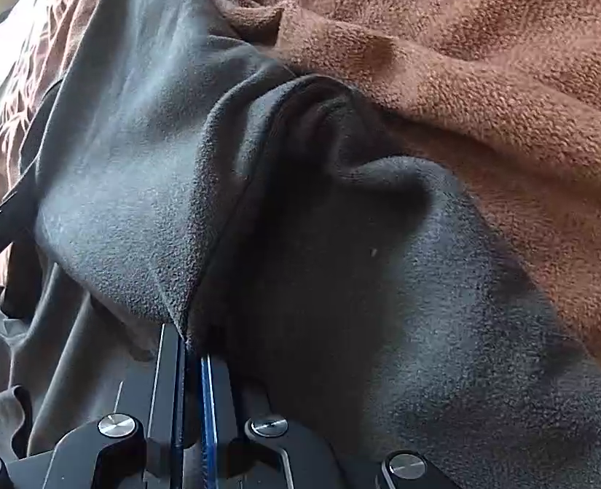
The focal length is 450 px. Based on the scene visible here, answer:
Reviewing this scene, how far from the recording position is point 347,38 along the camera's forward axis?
11.7 centimetres

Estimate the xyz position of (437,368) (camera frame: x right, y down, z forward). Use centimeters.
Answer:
(3.1, 2.7, 9.3)

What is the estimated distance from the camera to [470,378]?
0.088 metres

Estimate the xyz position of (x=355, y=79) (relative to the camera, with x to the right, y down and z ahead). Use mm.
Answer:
(17, -44, 118)

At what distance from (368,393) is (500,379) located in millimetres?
33

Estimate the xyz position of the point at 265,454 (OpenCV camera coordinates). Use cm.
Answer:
(-0.5, 4.0, 7.9)

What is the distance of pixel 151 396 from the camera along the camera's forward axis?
93mm

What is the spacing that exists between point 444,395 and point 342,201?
52 mm

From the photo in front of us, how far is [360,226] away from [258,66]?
2.09 inches

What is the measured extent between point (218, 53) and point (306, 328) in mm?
84

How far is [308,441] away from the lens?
0.265 ft

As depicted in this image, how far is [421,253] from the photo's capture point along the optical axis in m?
0.102

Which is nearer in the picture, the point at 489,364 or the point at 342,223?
the point at 489,364

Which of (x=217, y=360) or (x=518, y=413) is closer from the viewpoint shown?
(x=518, y=413)

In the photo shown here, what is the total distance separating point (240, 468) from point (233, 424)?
11 mm

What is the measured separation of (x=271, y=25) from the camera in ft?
0.454

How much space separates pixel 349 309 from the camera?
0.366 feet

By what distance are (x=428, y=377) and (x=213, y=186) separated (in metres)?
0.068

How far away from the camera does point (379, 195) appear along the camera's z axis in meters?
0.108

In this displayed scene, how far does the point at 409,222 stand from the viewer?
0.343 ft
